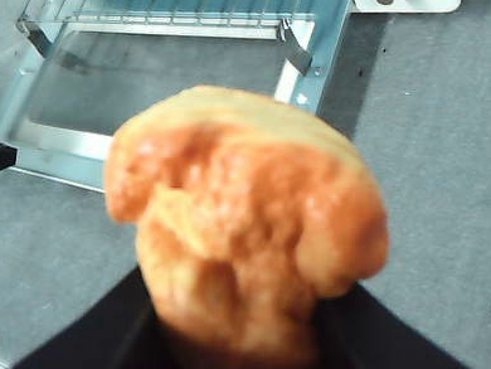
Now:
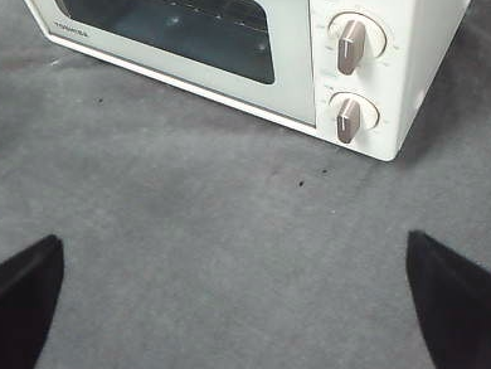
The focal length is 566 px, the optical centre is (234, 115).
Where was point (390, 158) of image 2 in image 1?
[455, 5]
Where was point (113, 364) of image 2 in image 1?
hidden
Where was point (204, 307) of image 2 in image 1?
hidden
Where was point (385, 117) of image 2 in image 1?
out of view
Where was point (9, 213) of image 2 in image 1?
[68, 198]
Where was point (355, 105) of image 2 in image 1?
out of view
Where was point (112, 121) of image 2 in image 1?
[143, 73]
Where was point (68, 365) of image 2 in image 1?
hidden
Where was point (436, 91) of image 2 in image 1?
out of view
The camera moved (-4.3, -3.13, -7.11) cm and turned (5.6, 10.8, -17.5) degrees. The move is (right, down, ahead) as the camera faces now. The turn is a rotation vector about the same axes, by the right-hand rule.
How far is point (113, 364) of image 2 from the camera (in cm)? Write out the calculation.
Same point in image 1: hidden, so can't triangulate
Depth ~ 40.0 cm
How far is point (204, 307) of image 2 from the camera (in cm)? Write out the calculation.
Same point in image 1: hidden, so can't triangulate
Depth ~ 41.5 cm
